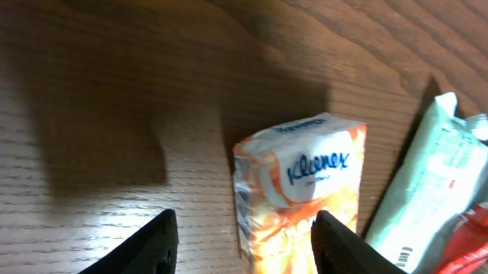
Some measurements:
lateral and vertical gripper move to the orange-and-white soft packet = right: 0.8 in; up: 0.8 in
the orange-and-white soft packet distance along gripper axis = 0.4 in
